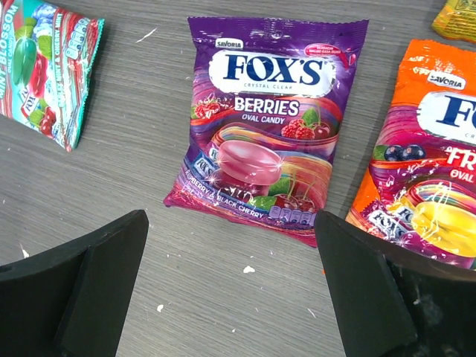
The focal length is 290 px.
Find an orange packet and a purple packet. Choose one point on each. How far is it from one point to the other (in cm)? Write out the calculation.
Orange packet: pixel (415, 201), depth ~ 20.1 cm
Purple packet: pixel (273, 79), depth ~ 22.3 cm
Difference across the image ~ 13.2 cm
Depth difference = 22.3 - 20.1 = 2.2 cm
Straight-line distance = sqrt(difference across the image**2 + depth difference**2) = sqrt(13.2**2 + 2.2**2) = 13.4 cm
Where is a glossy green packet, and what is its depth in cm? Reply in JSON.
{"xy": [48, 41], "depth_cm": 28.5}
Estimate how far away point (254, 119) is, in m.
0.23
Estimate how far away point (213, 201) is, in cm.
24.1
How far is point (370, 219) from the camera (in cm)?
21.3
